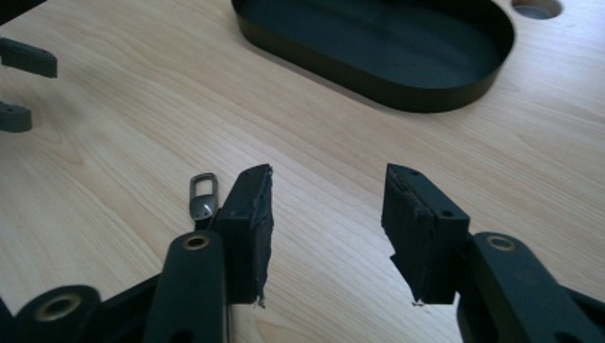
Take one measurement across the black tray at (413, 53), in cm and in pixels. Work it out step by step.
Physical size: about 21.3 cm
Edges: (280, 56), (505, 56)
Size in the image = 505 - 280 = 225 px
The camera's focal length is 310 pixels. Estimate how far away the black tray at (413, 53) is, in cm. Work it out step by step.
Depth = focal length * physical size / size in the image = 310 * 21.3 / 225 = 29.3 cm
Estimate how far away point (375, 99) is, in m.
0.28
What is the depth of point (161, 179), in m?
0.26
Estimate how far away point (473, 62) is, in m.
0.29
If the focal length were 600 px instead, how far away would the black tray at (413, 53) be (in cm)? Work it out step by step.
Depth = focal length * physical size / size in the image = 600 * 21.3 / 225 = 56.8 cm
